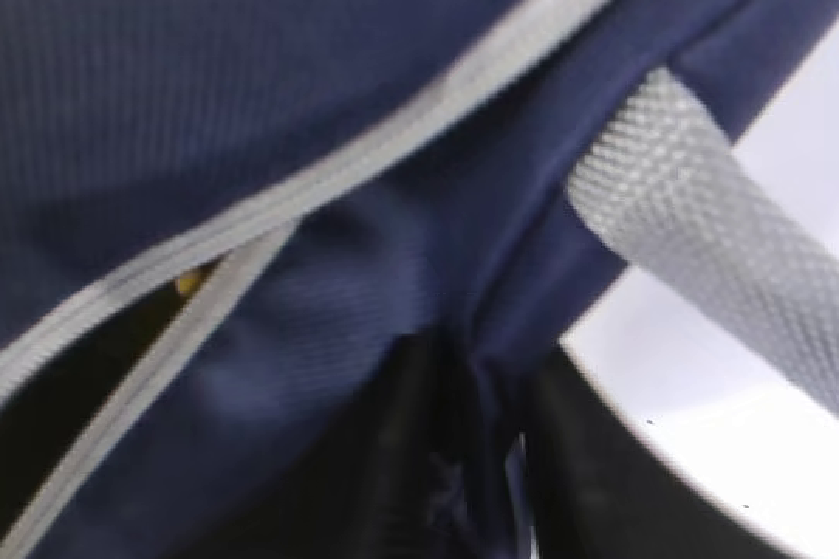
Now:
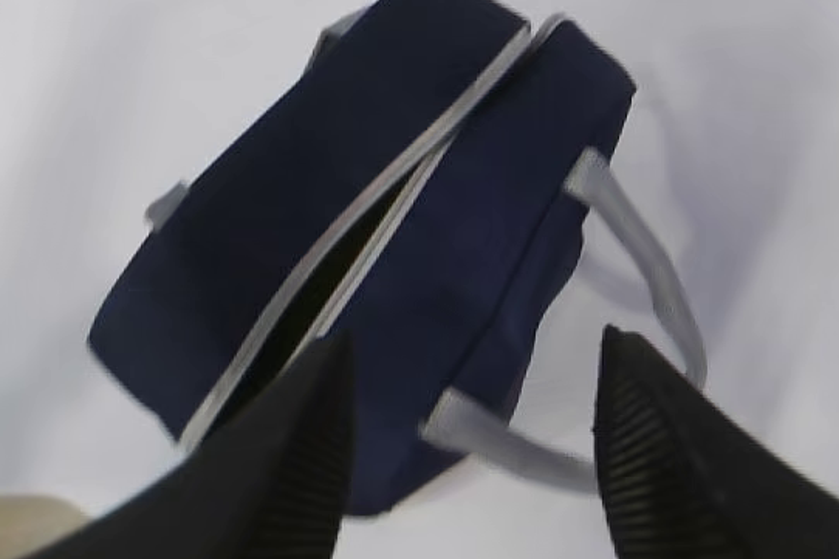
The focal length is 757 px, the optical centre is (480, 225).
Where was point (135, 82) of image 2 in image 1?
out of view
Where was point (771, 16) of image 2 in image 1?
out of view
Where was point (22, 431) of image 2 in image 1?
out of view
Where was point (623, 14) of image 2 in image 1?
out of view
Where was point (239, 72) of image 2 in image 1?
out of view
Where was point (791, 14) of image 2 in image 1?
out of view
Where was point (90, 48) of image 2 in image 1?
out of view
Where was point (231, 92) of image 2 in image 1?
out of view
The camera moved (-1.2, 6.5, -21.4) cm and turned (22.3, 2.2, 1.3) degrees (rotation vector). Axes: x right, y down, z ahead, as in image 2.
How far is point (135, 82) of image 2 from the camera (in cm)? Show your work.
In image 1: out of view, so can't triangulate
Estimated depth ≈ 54.8 cm
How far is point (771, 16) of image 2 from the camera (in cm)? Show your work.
In image 1: out of view, so can't triangulate
Estimated depth ≈ 55.4 cm
